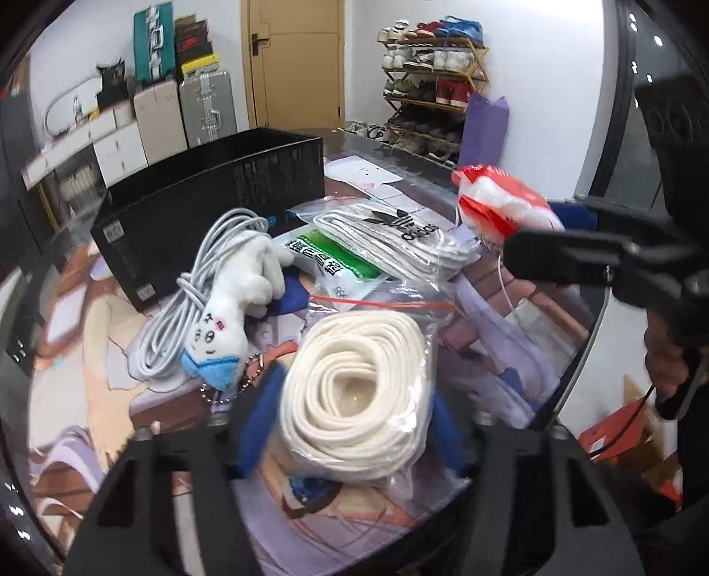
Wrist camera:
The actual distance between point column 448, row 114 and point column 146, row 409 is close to 184.7 centimeters.
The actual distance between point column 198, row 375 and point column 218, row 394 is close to 1.6 centimeters.
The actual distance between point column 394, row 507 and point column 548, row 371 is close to 11.9 centimeters.
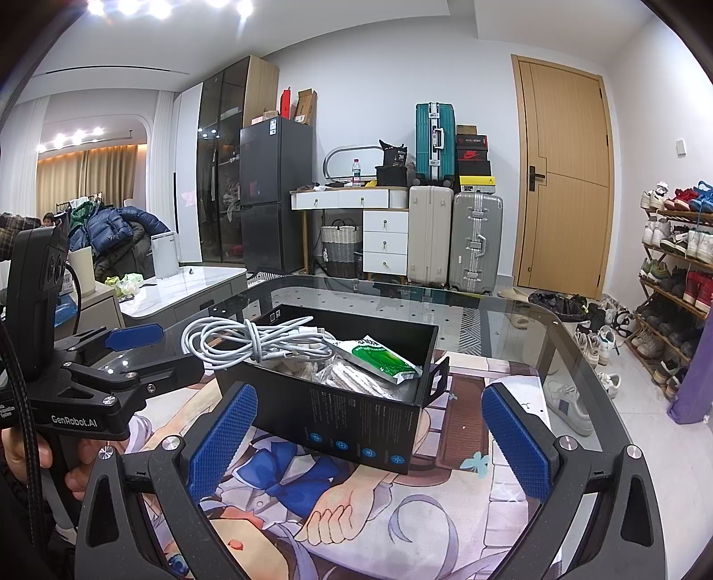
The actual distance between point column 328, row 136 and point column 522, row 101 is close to 180.5 centimeters.
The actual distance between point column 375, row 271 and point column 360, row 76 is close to 191.4 centimeters.
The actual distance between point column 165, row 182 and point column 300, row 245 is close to 223.0 centimeters.
